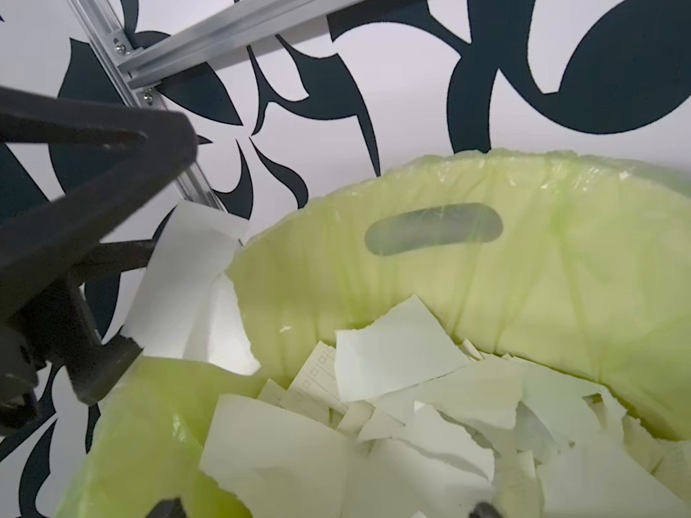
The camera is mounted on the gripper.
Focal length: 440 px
* **the spot at [395, 417]-to-spot at [146, 60] depth gap (centimetres):** 24
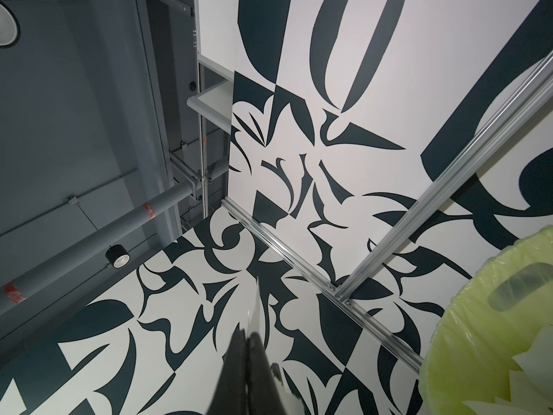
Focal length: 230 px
* **the spot at [500, 292]-to-spot at [340, 37] depth gap (centimetres):** 7
